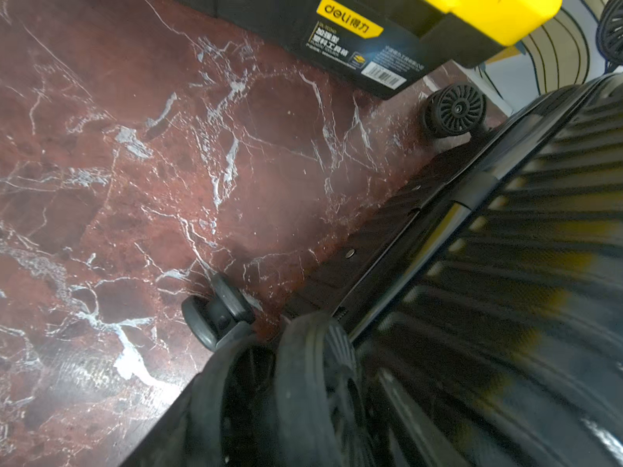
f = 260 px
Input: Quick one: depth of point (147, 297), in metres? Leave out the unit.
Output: 0.224
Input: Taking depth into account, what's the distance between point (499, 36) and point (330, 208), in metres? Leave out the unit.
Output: 0.179
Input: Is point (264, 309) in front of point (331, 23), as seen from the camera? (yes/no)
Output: No
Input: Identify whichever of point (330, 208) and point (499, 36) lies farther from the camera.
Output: point (330, 208)
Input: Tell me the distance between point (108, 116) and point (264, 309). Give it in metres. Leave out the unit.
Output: 0.216
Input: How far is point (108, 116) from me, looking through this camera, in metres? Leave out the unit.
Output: 0.211
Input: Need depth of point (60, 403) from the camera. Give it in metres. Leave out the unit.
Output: 0.199
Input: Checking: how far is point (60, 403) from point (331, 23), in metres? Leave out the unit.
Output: 0.370
